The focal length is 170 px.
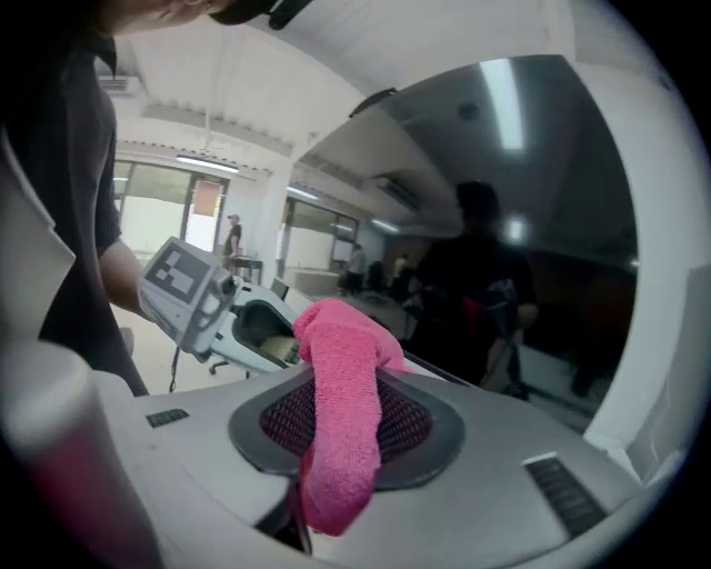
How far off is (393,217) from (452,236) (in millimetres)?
139

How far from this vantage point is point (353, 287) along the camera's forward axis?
428 mm

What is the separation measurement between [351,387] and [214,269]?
177mm

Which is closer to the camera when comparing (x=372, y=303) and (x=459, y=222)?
(x=459, y=222)

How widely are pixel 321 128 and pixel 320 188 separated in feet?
6.45

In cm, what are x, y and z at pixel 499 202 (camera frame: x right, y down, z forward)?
(23.0, -12.3, 19.8)

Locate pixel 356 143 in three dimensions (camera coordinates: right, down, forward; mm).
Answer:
(13, -454, 463)

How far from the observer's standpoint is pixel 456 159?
245 mm

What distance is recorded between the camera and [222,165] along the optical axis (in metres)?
2.19

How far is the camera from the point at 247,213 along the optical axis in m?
2.80

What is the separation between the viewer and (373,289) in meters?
0.38

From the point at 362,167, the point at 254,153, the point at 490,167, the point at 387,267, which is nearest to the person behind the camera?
the point at 490,167

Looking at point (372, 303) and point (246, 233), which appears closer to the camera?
point (372, 303)

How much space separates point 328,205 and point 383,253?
1.028ft

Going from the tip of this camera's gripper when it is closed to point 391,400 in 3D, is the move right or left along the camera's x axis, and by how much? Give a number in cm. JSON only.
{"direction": "right", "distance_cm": 2.8}

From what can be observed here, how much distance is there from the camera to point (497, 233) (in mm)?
203

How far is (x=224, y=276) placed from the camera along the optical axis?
0.526 ft

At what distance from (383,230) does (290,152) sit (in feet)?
8.99

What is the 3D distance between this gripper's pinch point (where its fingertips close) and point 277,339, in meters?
0.14

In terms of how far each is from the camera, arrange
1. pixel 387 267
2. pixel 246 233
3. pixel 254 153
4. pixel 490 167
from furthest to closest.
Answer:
pixel 246 233, pixel 254 153, pixel 387 267, pixel 490 167

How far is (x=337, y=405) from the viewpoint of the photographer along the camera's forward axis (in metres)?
0.08

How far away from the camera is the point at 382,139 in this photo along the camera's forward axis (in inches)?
14.94

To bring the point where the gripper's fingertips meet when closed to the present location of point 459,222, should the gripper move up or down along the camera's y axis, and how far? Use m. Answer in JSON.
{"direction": "up", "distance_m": 0.153}

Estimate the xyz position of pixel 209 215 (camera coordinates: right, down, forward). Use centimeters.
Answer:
(-271.3, -126.9, 250.3)

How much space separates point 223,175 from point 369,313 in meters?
3.85

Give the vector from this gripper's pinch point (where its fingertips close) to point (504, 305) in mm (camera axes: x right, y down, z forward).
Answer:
(226, -19, 85)

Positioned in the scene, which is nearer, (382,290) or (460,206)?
(460,206)
